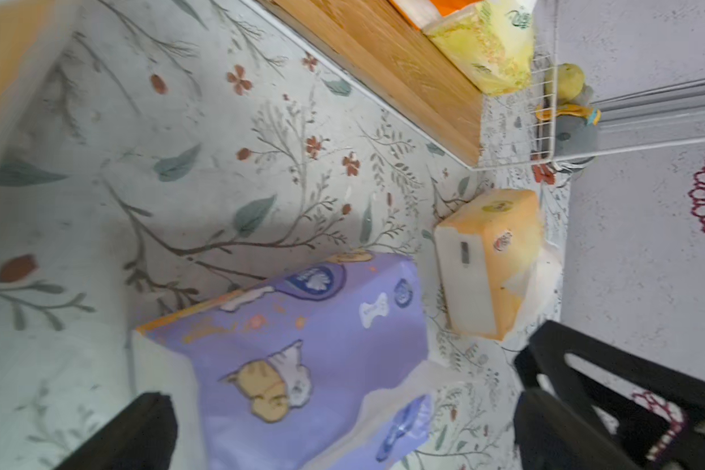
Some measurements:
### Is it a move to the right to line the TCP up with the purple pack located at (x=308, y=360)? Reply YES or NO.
NO

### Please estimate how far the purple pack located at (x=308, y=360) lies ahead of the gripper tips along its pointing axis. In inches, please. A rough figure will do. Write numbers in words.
Two inches

